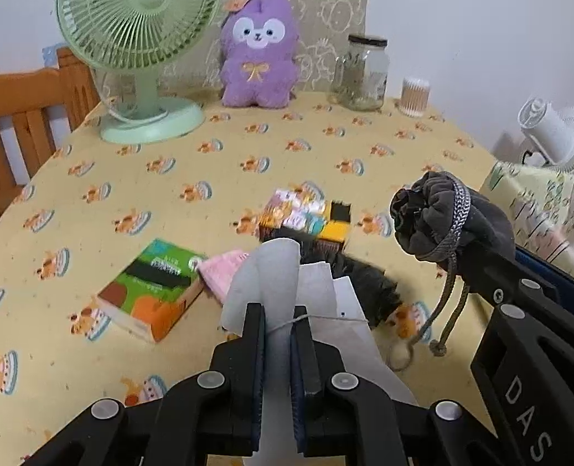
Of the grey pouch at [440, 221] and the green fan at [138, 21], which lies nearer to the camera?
the grey pouch

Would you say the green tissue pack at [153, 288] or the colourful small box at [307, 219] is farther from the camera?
the colourful small box

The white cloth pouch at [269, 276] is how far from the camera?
11.9 cm

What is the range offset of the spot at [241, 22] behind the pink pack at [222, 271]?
28.2 cm

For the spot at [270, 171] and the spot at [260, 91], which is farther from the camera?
the spot at [260, 91]

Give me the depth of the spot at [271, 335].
10.5 cm

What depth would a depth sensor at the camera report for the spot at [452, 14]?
57.8 cm

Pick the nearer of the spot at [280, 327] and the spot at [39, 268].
the spot at [280, 327]

